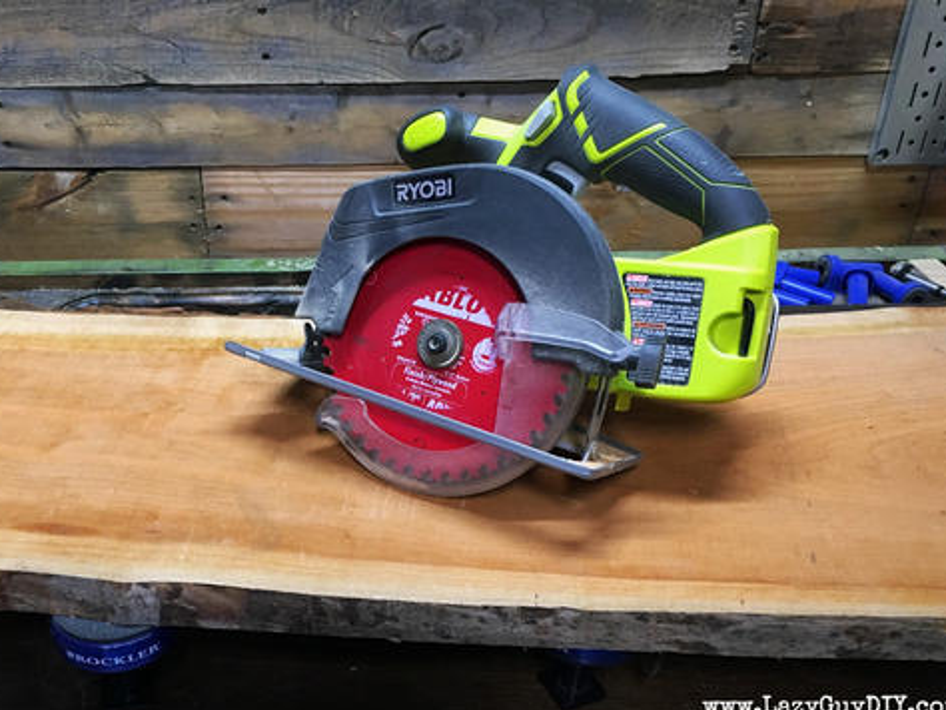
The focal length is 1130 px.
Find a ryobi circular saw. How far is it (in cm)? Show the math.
Location: (529, 294)
Endpoints: (238, 354), (765, 206)
Size in the image = sqrt((765 - 238)**2 + (354 - 206)**2) = 547 px
Physical size ~ 32.5 cm
Distance from the camera = focal length * physical size / size in the image = 1130 * 32.5 / 547 = 67.1 cm
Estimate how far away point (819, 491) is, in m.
0.682
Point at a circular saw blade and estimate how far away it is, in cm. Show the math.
Location: (442, 387)
Endpoints: (390, 254), (493, 487)
Size in the image = sqrt((493 - 390)**2 + (487 - 254)**2) = 255 px
Physical size ~ 15.5 cm
Distance from the camera = focal length * physical size / size in the image = 1130 * 15.5 / 255 = 68.7 cm
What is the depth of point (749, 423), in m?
0.748
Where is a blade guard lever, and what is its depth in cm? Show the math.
Location: (577, 342)
Endpoints: (499, 320), (661, 365)
Size in the image = sqrt((661 - 499)**2 + (365 - 320)**2) = 168 px
Physical size ~ 9.4 cm
Distance from the camera = focal length * physical size / size in the image = 1130 * 9.4 / 168 = 63.2 cm
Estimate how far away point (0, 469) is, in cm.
71.3
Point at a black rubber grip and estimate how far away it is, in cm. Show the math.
Location: (645, 154)
Endpoints: (557, 100), (769, 218)
Size in the image = sqrt((769 - 557)**2 + (218 - 100)**2) = 243 px
Physical size ~ 14.5 cm
Distance from the camera = focal length * physical size / size in the image = 1130 * 14.5 / 243 = 67.4 cm
